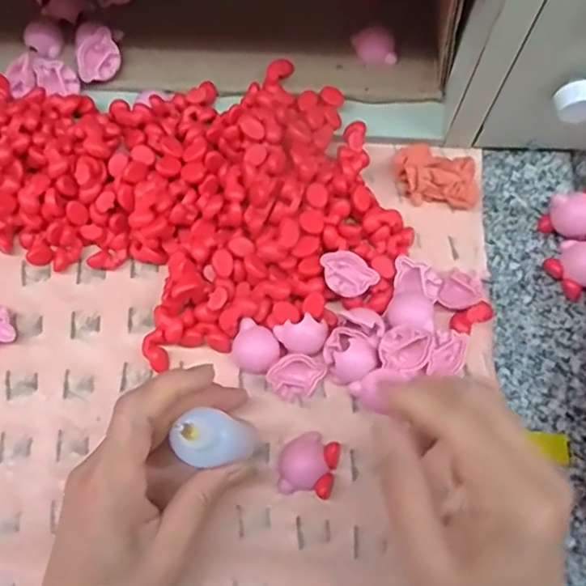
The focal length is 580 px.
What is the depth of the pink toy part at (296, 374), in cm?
34.8
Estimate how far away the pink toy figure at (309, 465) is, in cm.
33.6
